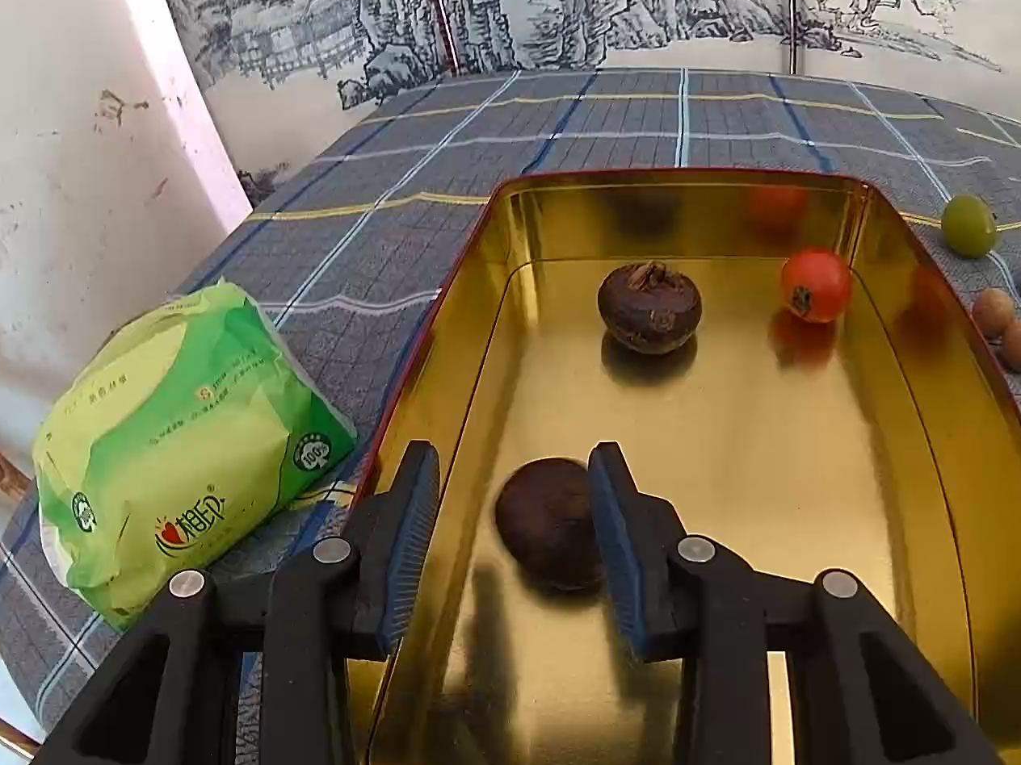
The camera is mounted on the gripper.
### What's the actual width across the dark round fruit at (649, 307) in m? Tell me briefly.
I'd put it at 0.040 m.

